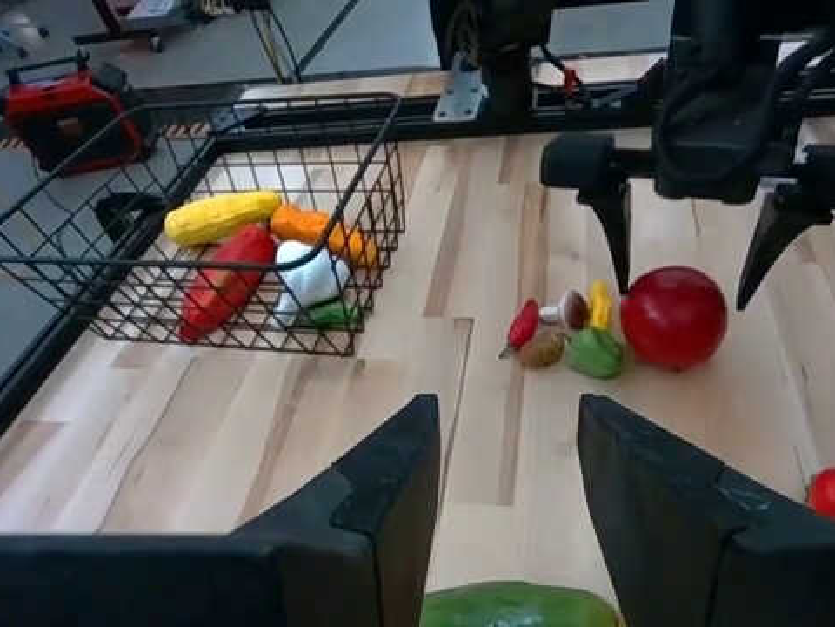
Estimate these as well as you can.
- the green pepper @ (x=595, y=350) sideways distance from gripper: Right 0.082 m.
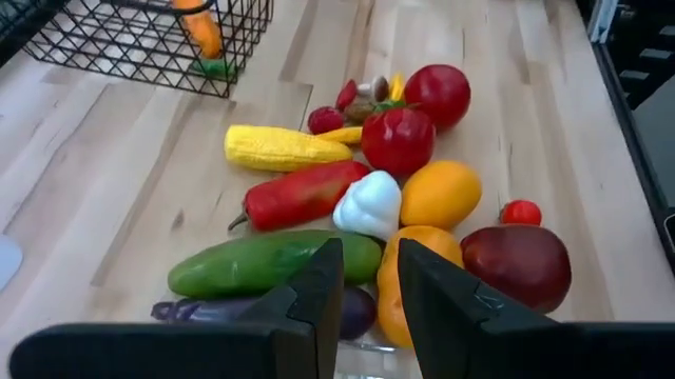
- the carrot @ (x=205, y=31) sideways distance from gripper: Left 0.174 m.
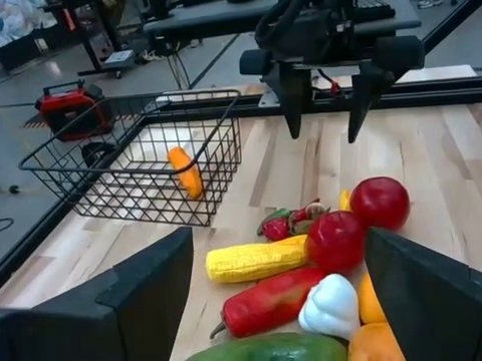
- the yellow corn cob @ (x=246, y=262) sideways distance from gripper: Left 0.016 m.
